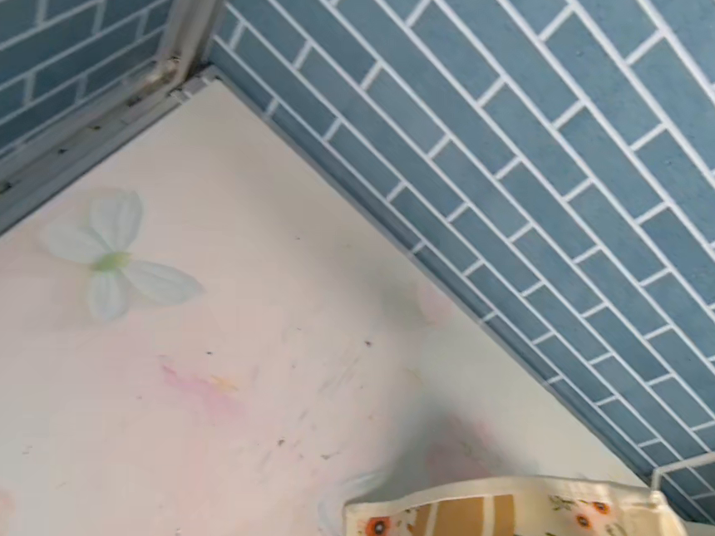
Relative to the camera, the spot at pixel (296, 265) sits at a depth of 22.5 in.
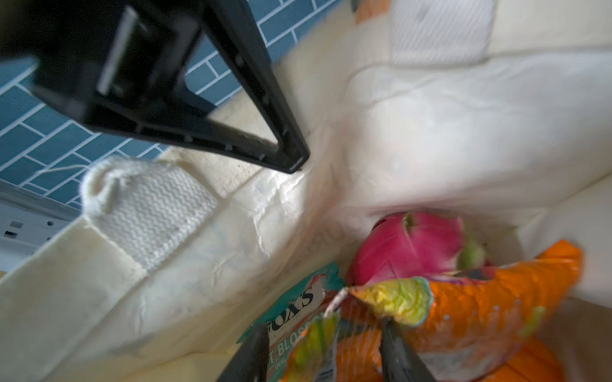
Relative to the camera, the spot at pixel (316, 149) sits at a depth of 4.5 in.
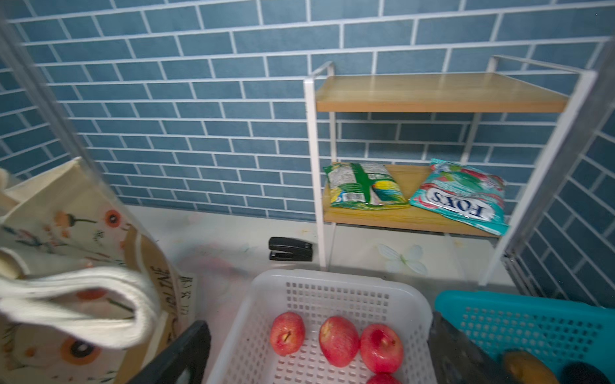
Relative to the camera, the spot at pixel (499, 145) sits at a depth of 17.8 in.
